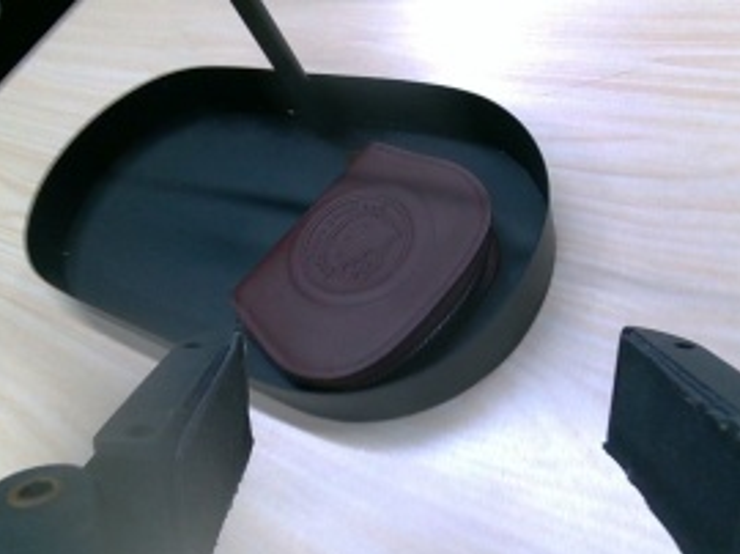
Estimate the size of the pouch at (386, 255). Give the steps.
Physical size ≈ 10.8 cm
Edges: (277, 365), (471, 171)
Size in the image = sqrt((471 - 277)^2 + (365 - 171)^2) = 274 px
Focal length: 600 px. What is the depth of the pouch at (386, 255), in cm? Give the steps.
Depth = focal length * physical size / size in the image = 600 * 10.8 / 274 = 23.6 cm
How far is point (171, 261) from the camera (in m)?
0.316
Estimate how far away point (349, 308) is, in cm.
22.7
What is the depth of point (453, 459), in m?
0.214
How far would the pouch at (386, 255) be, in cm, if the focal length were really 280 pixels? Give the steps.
Depth = focal length * physical size / size in the image = 280 * 10.8 / 274 = 11.0 cm
